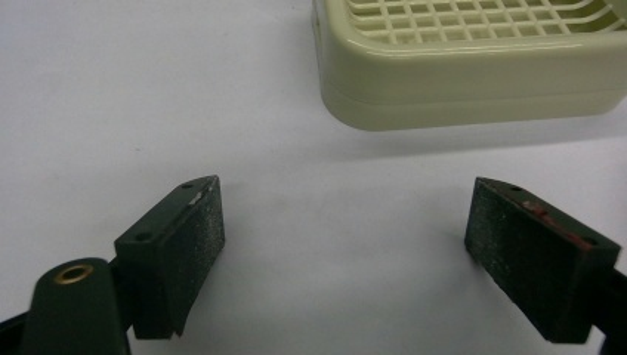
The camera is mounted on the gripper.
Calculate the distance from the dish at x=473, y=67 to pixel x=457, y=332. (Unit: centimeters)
8.0 cm.
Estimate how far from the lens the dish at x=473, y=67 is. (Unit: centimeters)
10.1 cm.
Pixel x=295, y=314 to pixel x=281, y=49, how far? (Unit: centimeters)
11.1 cm.
